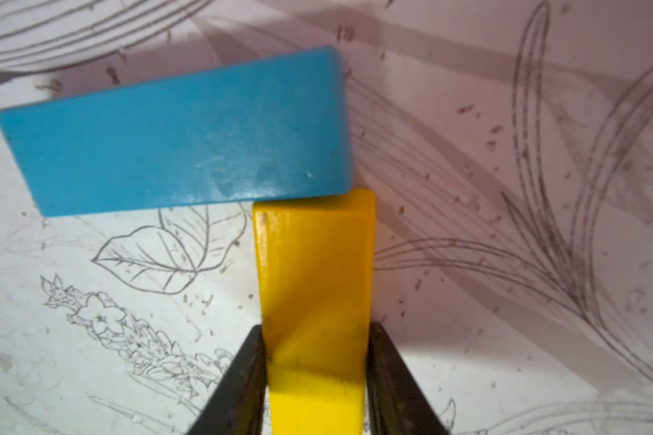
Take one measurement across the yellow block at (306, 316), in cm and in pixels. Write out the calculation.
True size ≈ 3.0 cm
Endpoints: (262, 316), (369, 316)
Size in the image = 369 - 262 = 107 px
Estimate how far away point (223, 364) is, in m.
0.114
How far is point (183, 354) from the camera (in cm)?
11.6
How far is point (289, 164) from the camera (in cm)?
6.8
